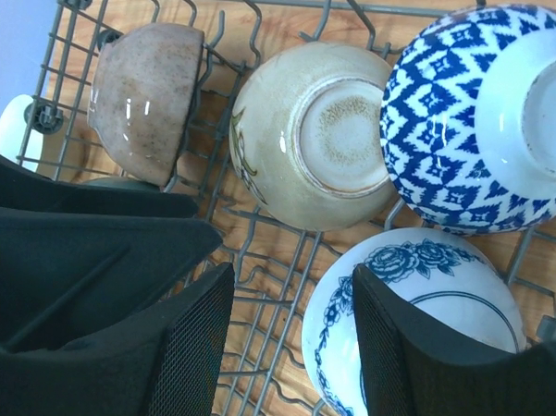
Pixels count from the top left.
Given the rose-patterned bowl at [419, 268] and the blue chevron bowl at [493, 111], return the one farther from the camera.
rose-patterned bowl

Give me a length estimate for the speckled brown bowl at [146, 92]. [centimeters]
10.7

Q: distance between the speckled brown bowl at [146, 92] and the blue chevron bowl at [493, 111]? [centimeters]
21.5

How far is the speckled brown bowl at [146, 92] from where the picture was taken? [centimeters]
26.5

